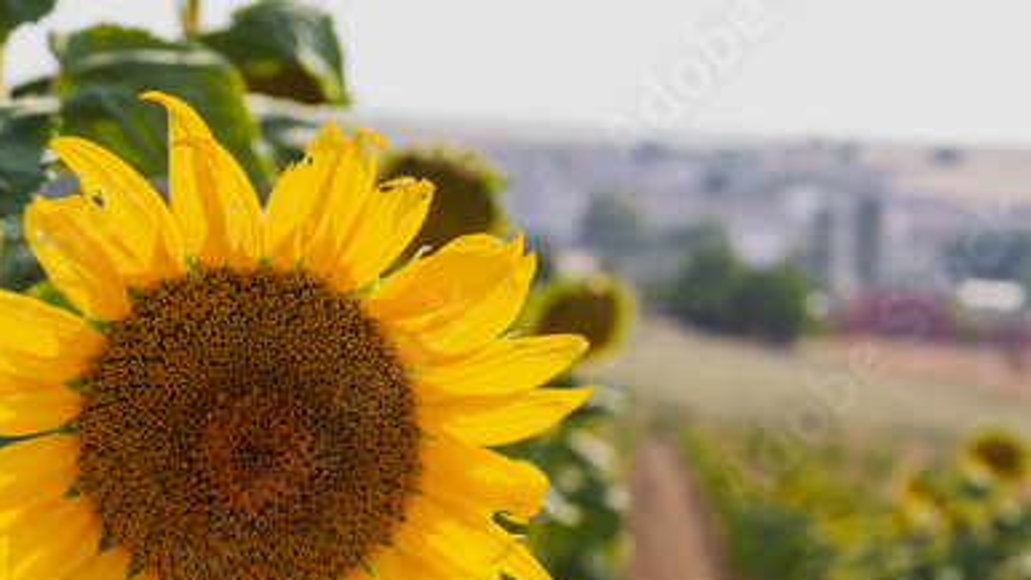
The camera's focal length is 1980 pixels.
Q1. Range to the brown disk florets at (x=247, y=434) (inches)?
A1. 28.2 inches

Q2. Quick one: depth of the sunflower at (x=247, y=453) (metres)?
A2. 0.716 metres

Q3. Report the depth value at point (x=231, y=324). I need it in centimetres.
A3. 71.2 centimetres

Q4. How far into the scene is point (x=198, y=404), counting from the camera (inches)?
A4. 28.2 inches

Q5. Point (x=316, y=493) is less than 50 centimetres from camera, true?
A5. No

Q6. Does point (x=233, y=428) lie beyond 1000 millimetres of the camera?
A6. No

